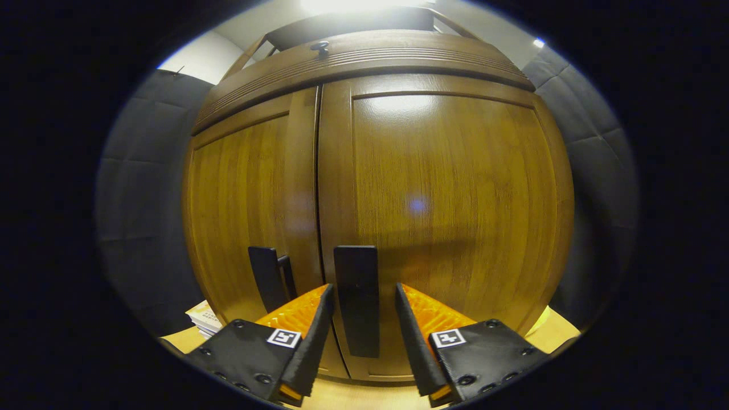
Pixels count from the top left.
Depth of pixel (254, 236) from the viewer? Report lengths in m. around 0.171 meters
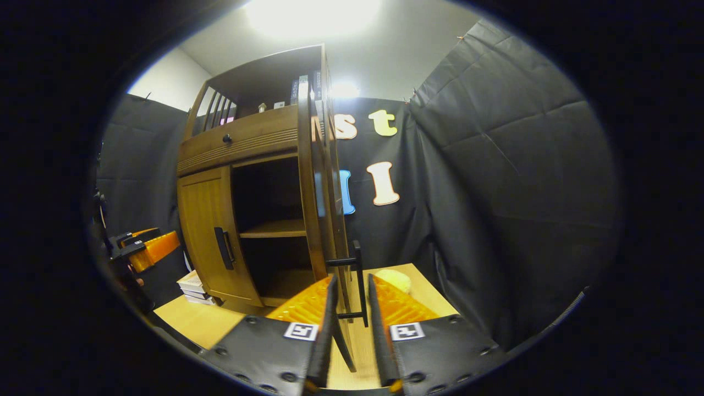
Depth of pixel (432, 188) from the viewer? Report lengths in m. around 1.027 meters
